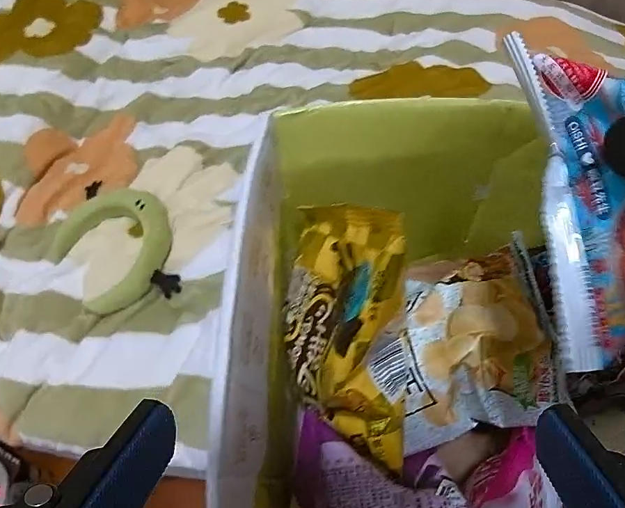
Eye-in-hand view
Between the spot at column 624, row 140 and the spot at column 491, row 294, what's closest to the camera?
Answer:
the spot at column 624, row 140
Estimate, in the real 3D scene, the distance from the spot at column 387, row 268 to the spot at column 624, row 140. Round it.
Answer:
roughly 9 cm
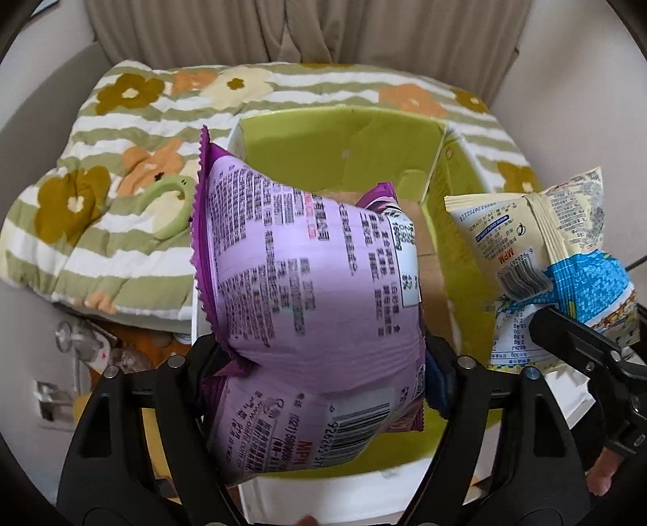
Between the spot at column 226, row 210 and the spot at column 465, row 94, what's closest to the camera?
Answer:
the spot at column 226, row 210
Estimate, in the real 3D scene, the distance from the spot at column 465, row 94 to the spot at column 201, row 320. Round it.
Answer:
roughly 141 cm
